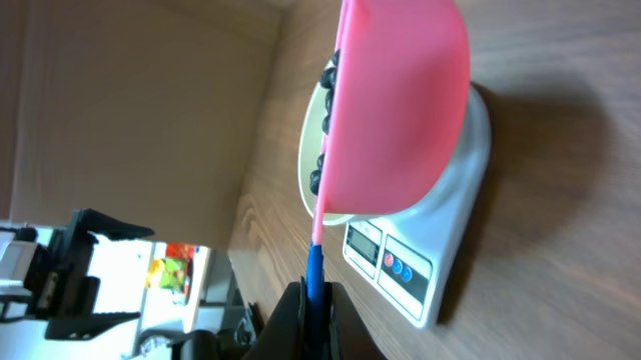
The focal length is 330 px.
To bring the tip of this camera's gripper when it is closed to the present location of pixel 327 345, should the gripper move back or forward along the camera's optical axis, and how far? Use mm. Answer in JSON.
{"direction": "back", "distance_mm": 18}

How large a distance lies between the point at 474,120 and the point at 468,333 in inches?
6.54

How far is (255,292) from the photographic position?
0.739 m

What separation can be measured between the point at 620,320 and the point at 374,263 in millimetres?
197

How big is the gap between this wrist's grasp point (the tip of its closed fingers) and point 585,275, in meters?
0.187

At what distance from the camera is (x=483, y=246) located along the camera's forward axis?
253 millimetres

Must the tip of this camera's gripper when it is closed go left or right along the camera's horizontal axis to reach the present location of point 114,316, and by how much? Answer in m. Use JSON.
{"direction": "left", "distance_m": 0.223}

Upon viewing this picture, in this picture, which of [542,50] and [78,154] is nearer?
[542,50]

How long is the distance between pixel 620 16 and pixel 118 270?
116.73 inches

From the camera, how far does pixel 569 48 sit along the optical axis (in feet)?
0.725

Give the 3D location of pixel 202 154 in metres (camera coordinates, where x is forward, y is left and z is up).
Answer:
(0.984, 0.347, 0.076)

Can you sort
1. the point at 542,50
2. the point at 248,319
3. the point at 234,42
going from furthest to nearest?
the point at 234,42 → the point at 248,319 → the point at 542,50

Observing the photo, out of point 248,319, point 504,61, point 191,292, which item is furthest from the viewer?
point 191,292

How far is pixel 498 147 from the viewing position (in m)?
0.256

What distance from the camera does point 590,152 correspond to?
19.9 centimetres

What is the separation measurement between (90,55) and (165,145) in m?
0.285

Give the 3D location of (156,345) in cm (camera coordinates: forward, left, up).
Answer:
(250.3, 124.7, -129.5)

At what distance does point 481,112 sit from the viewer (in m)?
0.256

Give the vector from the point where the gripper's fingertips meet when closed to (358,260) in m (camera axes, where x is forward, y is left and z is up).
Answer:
(0.274, -0.047, -0.058)

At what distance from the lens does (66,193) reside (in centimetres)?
86.5

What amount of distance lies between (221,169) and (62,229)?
66.1cm

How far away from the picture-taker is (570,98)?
0.215 meters

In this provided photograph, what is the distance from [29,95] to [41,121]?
6.5 centimetres

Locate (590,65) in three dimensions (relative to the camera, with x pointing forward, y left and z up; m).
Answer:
(0.208, -0.177, 0.074)

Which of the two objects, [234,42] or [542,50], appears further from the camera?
[234,42]

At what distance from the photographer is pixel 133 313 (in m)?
0.366

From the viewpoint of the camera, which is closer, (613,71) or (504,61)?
(613,71)
